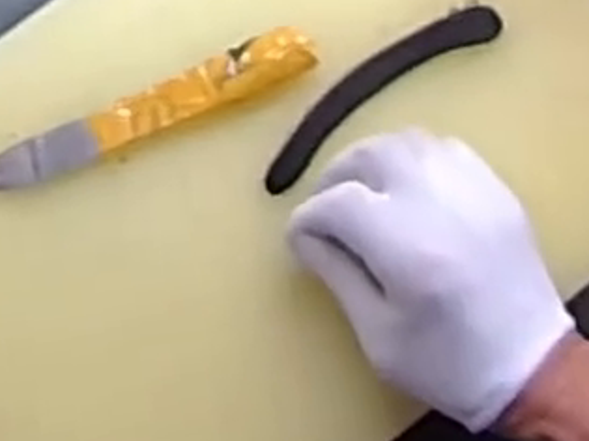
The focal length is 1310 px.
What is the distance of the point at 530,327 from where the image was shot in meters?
0.56

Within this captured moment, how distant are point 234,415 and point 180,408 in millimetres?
25

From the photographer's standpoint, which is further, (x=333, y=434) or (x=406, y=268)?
(x=333, y=434)

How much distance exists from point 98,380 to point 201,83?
0.482ft

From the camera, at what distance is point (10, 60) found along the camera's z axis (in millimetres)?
625

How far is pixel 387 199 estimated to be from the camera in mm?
563

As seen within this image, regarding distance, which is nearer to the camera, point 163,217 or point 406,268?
point 406,268

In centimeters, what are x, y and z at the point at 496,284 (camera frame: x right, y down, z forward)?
(8.4, 2.7, 55.0)

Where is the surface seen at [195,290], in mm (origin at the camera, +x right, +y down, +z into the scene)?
(-47, 33, 619)

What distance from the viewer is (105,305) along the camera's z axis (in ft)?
2.03

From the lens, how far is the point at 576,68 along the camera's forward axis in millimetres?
629

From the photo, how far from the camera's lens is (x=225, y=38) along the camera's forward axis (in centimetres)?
62.6

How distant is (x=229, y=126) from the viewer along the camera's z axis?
61.9 cm

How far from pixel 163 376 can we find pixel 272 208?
3.67 inches

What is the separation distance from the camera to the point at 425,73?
636 millimetres

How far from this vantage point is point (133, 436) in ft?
2.01

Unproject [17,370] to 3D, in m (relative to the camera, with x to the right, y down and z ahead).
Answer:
(-0.128, 0.070, 0.611)

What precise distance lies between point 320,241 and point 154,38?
133 millimetres

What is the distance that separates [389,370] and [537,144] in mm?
136

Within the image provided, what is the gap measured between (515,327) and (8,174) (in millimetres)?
245
